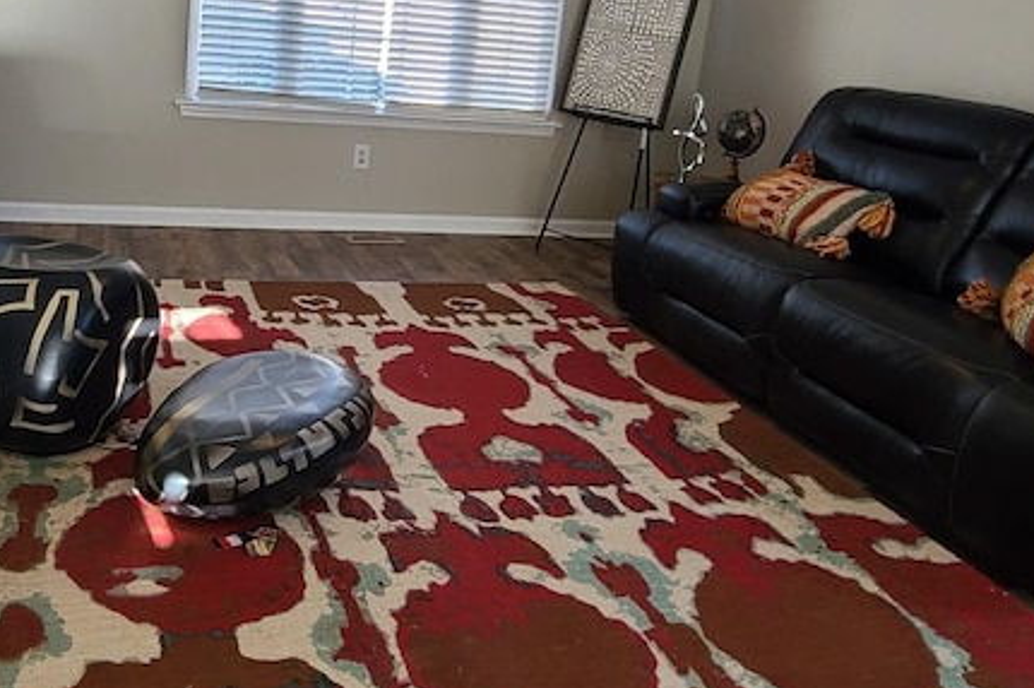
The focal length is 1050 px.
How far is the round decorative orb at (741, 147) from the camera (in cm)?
478.1
